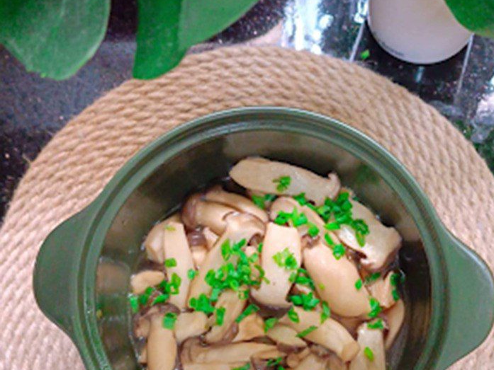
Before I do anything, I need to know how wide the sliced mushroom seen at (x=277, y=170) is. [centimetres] A grasp on the sliced mushroom seen at (x=277, y=170) requires a jaw opening of about 1.8 cm.
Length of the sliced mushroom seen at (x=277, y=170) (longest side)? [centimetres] A ruler laid along the sliced mushroom seen at (x=277, y=170) would read about 6.4 cm.
